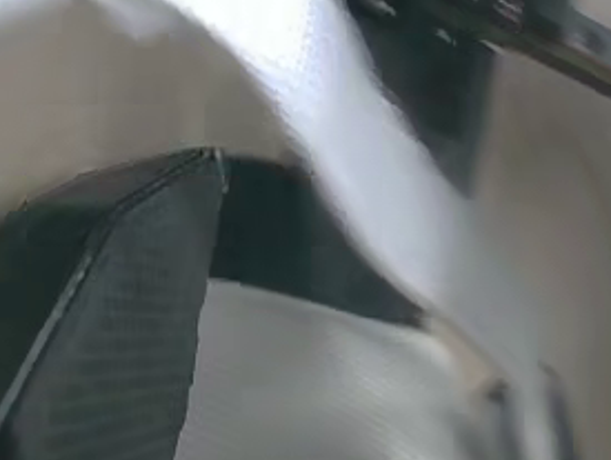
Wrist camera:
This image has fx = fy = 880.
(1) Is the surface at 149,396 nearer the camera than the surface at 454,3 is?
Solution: yes
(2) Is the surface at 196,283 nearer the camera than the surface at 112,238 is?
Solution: no
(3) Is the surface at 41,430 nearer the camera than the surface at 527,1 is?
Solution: yes
